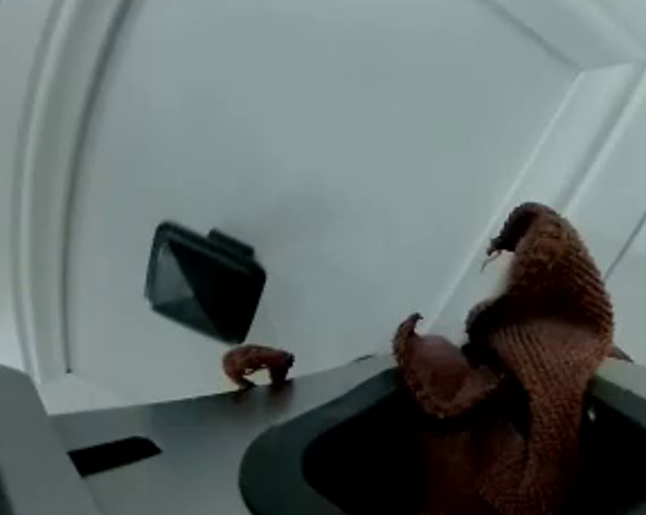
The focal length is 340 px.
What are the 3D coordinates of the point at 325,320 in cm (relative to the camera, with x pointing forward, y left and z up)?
(11.4, 0.0, -2.0)

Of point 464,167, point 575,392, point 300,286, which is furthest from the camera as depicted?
point 300,286

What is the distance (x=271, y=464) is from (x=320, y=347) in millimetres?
54

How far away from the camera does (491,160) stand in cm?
8.3

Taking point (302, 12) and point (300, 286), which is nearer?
point (302, 12)

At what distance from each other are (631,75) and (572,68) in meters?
0.02

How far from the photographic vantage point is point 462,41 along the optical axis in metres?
0.07

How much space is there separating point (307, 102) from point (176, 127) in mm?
37

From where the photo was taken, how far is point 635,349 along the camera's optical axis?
0.10 m

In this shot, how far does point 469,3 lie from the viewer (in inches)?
2.59

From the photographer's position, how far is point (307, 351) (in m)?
0.12

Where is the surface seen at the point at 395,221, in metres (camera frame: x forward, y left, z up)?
(0.096, -0.020, 0.010)

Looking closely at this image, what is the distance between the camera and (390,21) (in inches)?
2.85

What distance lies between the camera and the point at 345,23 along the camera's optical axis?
7.5 centimetres

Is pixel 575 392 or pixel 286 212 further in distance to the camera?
pixel 286 212

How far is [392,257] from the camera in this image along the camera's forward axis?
101 mm

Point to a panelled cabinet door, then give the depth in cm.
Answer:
(381, 41), 7.5 cm

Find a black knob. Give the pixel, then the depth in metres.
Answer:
(203,277), 0.099 metres

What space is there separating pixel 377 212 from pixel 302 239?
0.075 ft

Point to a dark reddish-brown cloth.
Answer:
[539,286]
